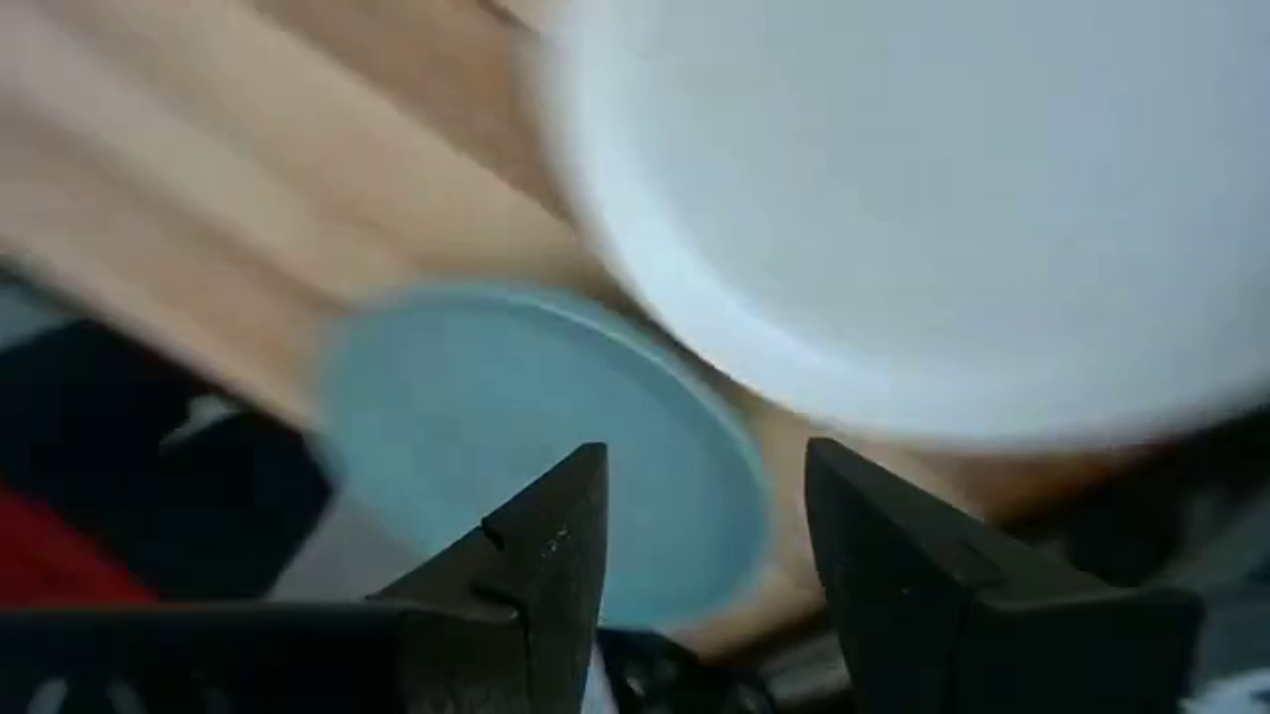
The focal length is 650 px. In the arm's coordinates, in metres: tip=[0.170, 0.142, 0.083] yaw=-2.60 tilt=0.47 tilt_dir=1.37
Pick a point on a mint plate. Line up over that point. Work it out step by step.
Mint plate: pixel (518, 427)
Where the gripper would land: (788, 245)
Gap right in the picture ≈ -0.087 m
Gap up in the picture ≈ -0.094 m
Picture right, in the arm's axes = (cos(yaw), sin(yaw)) = (cos(-2.60), sin(-2.60)) = (-0.857, -0.516)
Picture up, in the arm's axes = (-sin(yaw), cos(yaw)) = (0.516, -0.857)
Move = gap right × picture right + gap up × picture up = -0.087 × (-0.857, -0.516) + (-0.094) × (0.516, -0.857) = (0.026, 0.125) m
Target = tip + move = (0.170, 0.142) + (0.026, 0.125) = (0.196, 0.267) m
Distance to move = √(0.026² + 0.125²) = 0.128 m
Lined up to begin with (within 0.02 m)? 0.128 ≥ 0.02, so no
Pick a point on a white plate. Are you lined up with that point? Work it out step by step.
White plate: pixel (893, 199)
Where the gripper would land: (788, 245)
Gap right in the picture ≈ 0.023 m
Gap up in the picture ≈ 0.014 m
Picture right, in the arm's axes = (cos(yaw), sin(yaw)) = (cos(-2.60), sin(-2.60)) = (-0.857, -0.516)
Picture up, in the arm's axes = (-sin(yaw), cos(yaw)) = (0.516, -0.857)
Move = gap right × picture right + gap up × picture up = 0.023 × (-0.857, -0.516) + 0.014 × (0.516, -0.857) = (-0.012, -0.024) m
Target = tip + move = (0.170, 0.142) + (-0.012, -0.024) = (0.158, 0.118) m
Distance to move = √((-0.012)² + (-0.024)²) = 0.027 m
Lined up (within 0.02 m)? 0.027 ≥ 0.02, so no
